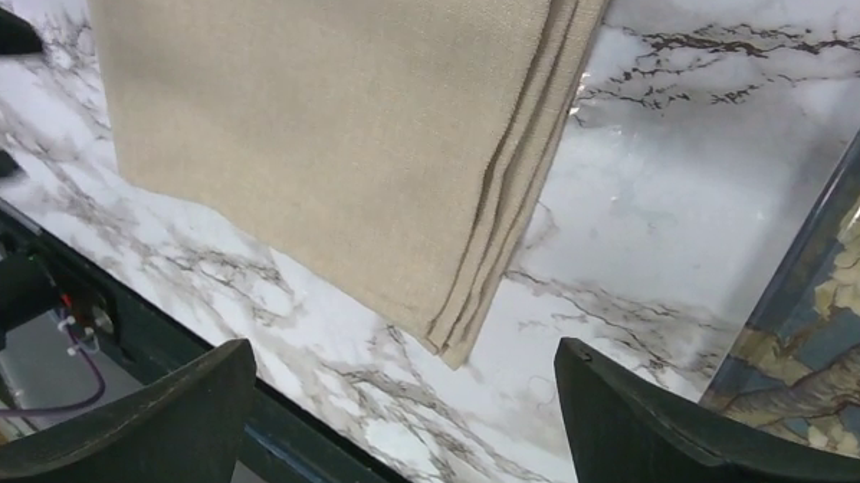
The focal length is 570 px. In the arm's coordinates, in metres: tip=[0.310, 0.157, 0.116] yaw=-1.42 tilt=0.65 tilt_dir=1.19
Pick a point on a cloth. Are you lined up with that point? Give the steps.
Cloth: pixel (358, 91)
Where the gripper would land, going straight down: (551, 212)
Offset right in the picture: about -0.091 m
Offset up in the picture: about 0.035 m
Picture right, in the arm's axes = (cos(yaw), sin(yaw)) = (cos(-1.42), sin(-1.42)) = (0.150, -0.989)
Picture up, in the arm's axes = (-sin(yaw), cos(yaw)) = (0.989, 0.150)
Move = offset right * picture right + offset up * picture up = -0.091 * (0.150, -0.989) + 0.035 * (0.989, 0.150) = (0.021, 0.095) m
New position = tip + move = (0.310, 0.157) + (0.021, 0.095) = (0.331, 0.252) m
Length of the move = sqrt(0.021^2 + 0.095^2) = 0.097 m
Lined up (within 0.02 m)? 0.097 >= 0.02, so no
